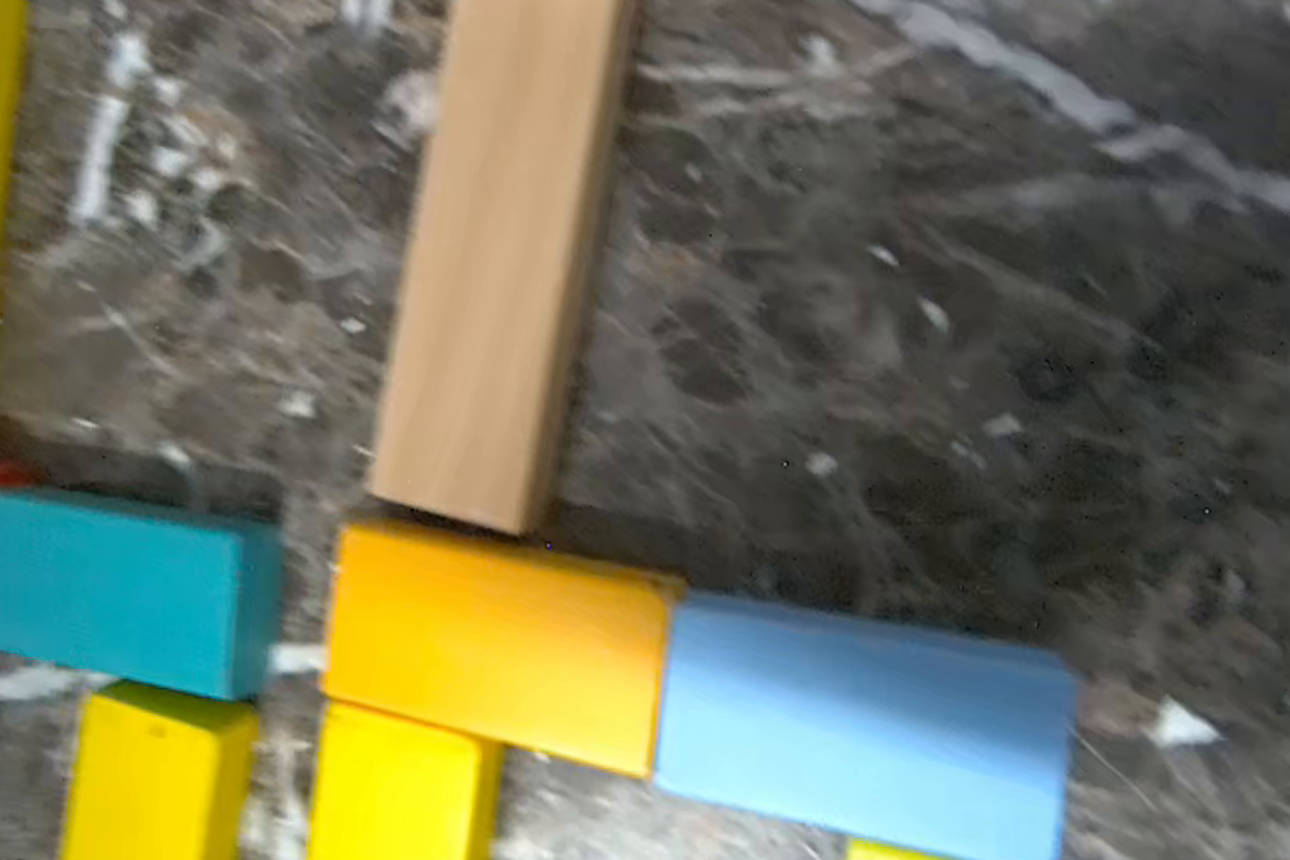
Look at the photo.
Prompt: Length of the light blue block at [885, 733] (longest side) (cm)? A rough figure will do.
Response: 6 centimeters

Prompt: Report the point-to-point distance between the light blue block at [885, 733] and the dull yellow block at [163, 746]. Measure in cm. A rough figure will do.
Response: 13 centimeters

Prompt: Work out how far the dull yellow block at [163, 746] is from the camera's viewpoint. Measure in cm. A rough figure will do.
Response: 19 centimeters

